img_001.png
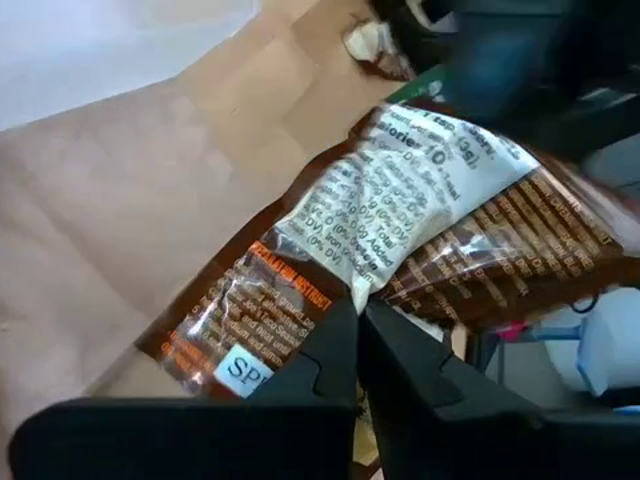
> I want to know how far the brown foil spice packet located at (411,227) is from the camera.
10.9 centimeters.
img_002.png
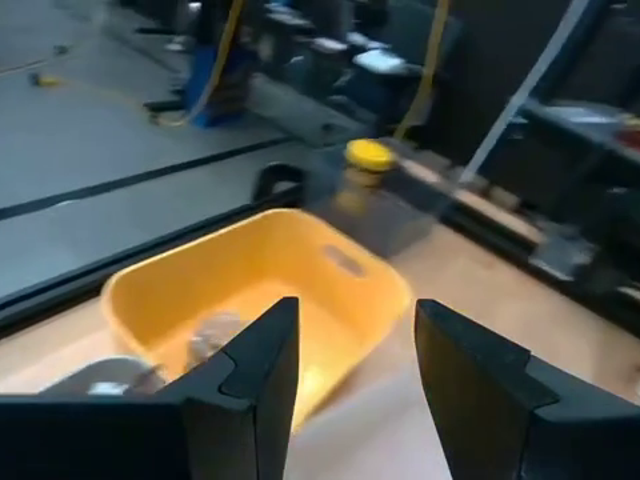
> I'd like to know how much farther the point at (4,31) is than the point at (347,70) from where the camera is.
97.8 centimeters.
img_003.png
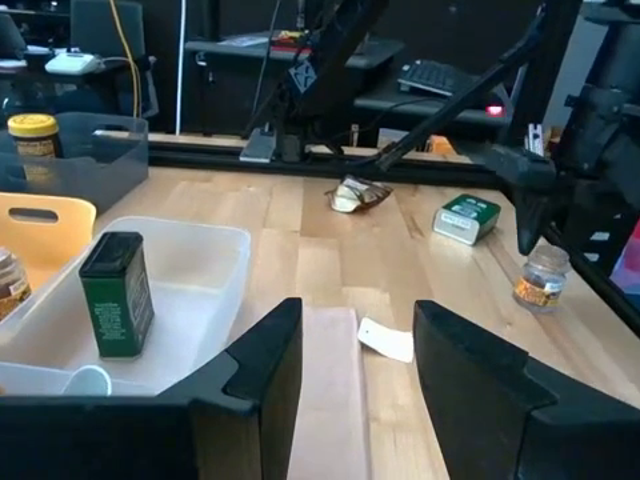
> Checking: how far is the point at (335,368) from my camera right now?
34.4 centimeters.
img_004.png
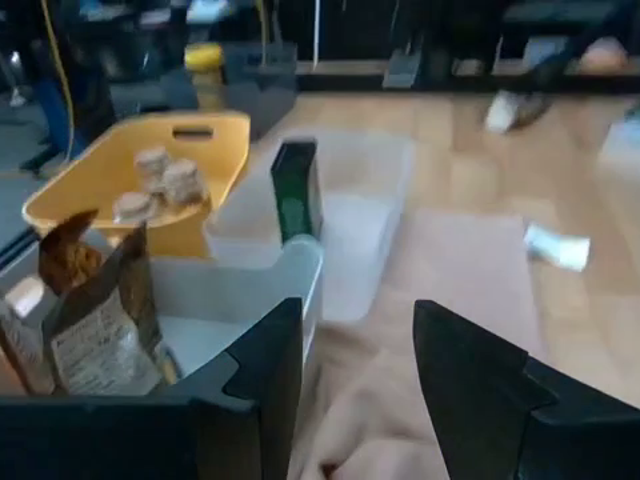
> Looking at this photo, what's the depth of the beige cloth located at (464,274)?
35.0 centimeters.
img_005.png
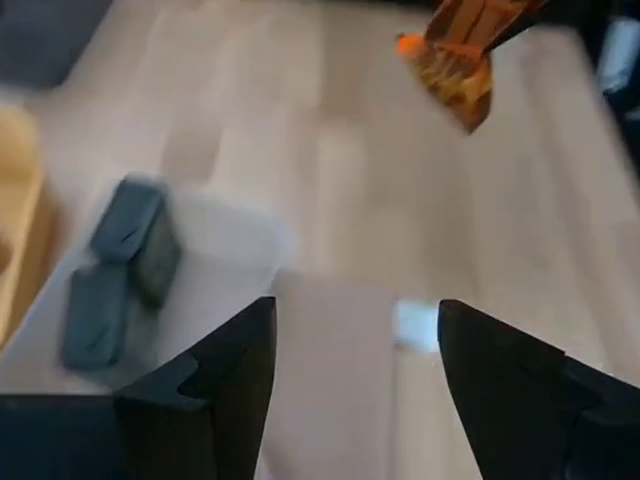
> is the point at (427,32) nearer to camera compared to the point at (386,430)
Yes.
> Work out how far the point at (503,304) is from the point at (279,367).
19.2 centimeters.
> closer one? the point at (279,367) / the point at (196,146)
The point at (279,367).
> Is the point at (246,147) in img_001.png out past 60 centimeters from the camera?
No.
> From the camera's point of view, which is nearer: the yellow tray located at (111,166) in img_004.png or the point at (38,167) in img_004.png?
The yellow tray located at (111,166) in img_004.png.
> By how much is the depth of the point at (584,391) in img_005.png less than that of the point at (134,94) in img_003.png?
212.7 centimeters.
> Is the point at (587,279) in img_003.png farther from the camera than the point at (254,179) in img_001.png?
Yes.
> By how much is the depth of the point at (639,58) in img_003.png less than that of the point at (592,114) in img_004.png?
26.7 centimeters.
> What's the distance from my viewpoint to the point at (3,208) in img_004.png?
226.7 centimeters.
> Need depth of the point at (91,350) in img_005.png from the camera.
21.7 centimeters.
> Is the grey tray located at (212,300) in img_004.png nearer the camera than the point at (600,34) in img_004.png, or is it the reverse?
The grey tray located at (212,300) in img_004.png.
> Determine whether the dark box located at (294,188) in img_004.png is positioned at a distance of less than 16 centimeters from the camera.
No.
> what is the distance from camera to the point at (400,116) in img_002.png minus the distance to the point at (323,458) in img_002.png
203.0 centimeters.
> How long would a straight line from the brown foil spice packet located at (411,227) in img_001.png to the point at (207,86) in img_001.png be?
22.3 centimeters.
